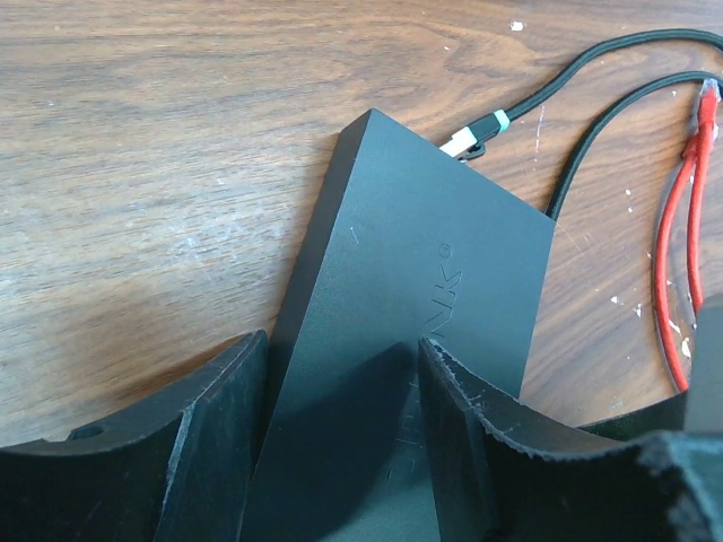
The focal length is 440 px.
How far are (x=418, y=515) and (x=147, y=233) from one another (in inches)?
5.04

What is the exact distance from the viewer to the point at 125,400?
0.432ft

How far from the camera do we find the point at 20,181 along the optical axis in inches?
4.80

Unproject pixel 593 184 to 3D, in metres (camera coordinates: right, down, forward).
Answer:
(0.129, -0.052, 0.250)

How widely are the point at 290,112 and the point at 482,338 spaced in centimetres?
11.1

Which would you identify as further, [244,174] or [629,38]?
[629,38]

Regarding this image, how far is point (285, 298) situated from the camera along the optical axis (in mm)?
155

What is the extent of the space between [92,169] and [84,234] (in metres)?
0.02

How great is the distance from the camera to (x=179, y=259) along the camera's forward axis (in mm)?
141

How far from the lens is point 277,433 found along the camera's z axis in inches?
5.01

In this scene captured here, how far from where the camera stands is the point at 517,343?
0.18 m

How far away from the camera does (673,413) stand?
128 millimetres

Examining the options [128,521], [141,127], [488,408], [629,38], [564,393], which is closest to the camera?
[128,521]

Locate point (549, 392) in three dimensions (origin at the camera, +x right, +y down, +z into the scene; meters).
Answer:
(0.092, 0.060, 0.224)

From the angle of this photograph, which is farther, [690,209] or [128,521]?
[690,209]

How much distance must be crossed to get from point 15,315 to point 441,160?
0.463ft

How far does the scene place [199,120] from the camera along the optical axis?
0.479 ft
